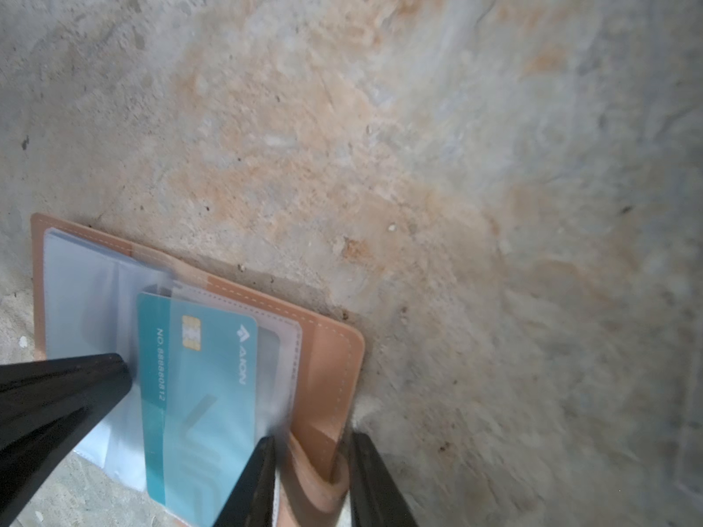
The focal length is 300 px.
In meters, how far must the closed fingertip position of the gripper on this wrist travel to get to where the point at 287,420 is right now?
0.013

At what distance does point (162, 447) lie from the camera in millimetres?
113

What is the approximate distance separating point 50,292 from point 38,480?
0.081 meters

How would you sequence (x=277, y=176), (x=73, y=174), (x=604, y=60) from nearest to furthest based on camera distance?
1. (x=604, y=60)
2. (x=277, y=176)
3. (x=73, y=174)

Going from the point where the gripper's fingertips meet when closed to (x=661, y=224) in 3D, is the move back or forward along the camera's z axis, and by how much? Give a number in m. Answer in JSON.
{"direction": "back", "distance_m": 0.017}

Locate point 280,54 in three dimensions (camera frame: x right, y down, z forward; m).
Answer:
(-0.024, -0.062, 0.095)

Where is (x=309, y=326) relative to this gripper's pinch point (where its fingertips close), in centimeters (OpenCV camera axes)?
(-0.2, -3.6, 0.3)

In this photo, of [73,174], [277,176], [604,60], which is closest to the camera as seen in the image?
[604,60]

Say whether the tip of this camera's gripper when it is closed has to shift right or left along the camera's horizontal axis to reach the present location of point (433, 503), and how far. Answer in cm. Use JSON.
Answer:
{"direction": "right", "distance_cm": 3.7}

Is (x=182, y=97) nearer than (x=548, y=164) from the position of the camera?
No

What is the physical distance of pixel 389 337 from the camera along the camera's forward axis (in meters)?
0.093

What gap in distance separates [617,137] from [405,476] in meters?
0.101

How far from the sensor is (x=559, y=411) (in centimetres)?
8.2

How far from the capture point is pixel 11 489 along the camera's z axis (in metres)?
0.080

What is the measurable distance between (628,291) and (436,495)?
0.240 ft

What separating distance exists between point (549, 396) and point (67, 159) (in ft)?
0.677

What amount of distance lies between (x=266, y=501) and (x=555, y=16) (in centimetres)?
13.0

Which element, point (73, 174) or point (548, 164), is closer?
point (548, 164)

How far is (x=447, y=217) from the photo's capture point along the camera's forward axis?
0.087m

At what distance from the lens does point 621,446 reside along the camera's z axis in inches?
3.11

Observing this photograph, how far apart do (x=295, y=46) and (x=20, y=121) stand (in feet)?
0.512

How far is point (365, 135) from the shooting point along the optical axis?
0.091 meters

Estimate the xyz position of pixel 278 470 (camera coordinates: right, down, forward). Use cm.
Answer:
(-2.6, 6.7, 9.7)

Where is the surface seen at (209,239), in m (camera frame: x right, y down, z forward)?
(-0.055, -0.008, 0.108)

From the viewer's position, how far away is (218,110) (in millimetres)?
103

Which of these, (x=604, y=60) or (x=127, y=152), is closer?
(x=604, y=60)

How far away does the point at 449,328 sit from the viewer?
0.290 ft
